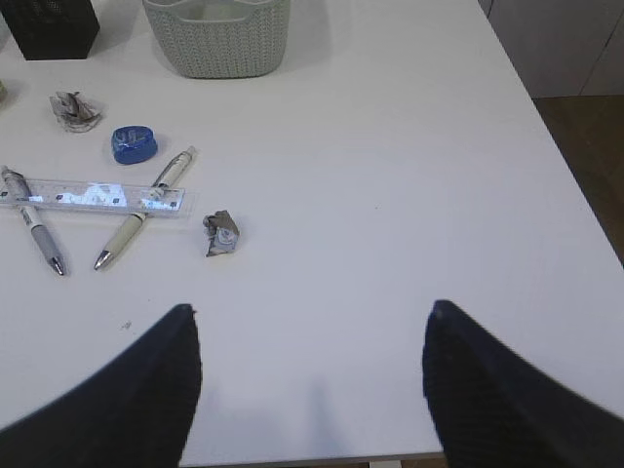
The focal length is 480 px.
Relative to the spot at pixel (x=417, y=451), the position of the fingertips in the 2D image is higher.
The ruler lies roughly 350 mm from the fingertips.
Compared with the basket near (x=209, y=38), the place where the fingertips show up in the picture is lower.
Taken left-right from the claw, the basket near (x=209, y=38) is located 94 mm to the left.
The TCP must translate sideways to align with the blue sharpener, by 159 mm to the left.
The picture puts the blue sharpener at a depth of 452 mm.
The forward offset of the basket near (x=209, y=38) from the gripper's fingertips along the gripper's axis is 427 mm.
